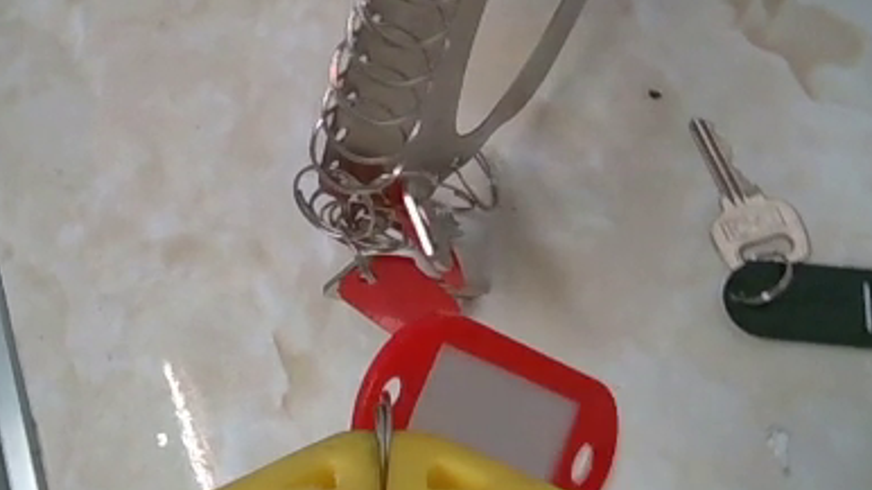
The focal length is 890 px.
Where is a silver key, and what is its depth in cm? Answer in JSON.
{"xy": [755, 226], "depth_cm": 25.6}
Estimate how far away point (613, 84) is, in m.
0.29
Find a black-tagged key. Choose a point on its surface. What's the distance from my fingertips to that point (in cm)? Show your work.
Where the fingertips would meet: at (388, 480), depth ≈ 9.3 cm
Black-tagged key: at (796, 303), depth ≈ 24.0 cm
Ahead = object depth − fingertip depth = 24.0 − 9.3 = 14.7 cm
Right of the fingertips ≈ 11.2 cm
Down from the fingertips ≈ 0.8 cm
Distance = √(ahead² + right² + down²) = √(14.7² + 11.2² + 0.8²) = 18.5 cm
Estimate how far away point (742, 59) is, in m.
0.28
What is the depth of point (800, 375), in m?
0.23
